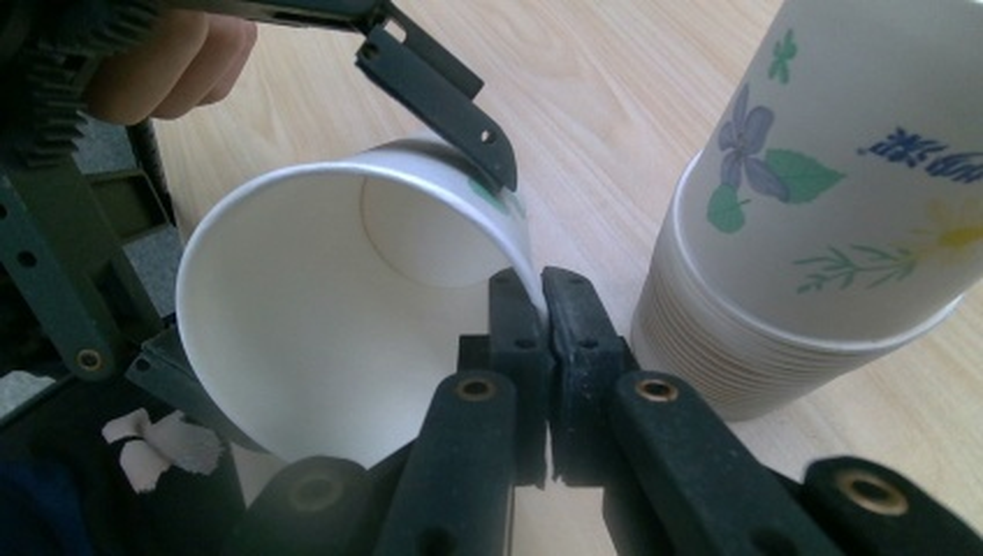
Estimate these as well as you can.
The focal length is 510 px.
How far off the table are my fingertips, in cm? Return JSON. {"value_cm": 12.2}
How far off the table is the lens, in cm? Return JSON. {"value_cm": 22.6}
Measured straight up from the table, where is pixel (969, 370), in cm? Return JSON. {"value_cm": 0.0}
